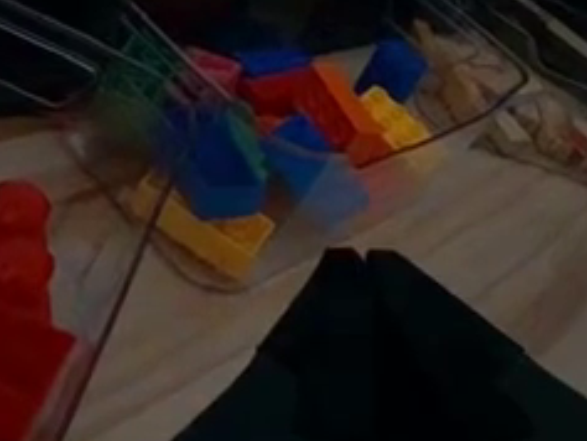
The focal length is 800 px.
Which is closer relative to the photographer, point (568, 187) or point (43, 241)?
point (43, 241)

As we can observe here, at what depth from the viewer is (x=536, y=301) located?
536 mm

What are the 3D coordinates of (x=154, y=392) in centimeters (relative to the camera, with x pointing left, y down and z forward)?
(6.1, 7.5, 36.0)

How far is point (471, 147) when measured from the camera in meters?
0.658

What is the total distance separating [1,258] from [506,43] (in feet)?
1.929

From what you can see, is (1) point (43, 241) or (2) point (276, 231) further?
(2) point (276, 231)

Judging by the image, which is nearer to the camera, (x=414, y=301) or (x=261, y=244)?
(x=414, y=301)

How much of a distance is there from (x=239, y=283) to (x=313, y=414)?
1.183ft

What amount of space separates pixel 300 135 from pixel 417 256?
0.394 ft

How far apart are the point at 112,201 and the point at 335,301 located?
0.357 meters

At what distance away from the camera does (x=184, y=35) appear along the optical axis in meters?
0.491

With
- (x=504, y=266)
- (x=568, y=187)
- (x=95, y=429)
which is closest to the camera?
(x=95, y=429)

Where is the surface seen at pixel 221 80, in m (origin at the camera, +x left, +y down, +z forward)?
(0.043, -0.084, 0.478)

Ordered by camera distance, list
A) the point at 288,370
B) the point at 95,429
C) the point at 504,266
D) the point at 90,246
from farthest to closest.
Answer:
the point at 504,266 > the point at 90,246 > the point at 95,429 > the point at 288,370

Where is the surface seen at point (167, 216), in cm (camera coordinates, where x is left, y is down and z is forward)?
(6.5, -0.2, 41.6)

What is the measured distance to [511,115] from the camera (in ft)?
2.265

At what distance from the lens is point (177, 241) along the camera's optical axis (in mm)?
423

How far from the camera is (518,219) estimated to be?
0.603m

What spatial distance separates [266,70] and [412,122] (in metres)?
0.103

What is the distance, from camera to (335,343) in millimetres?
77

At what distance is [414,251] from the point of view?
1.697 feet

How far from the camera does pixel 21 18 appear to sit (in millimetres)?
332
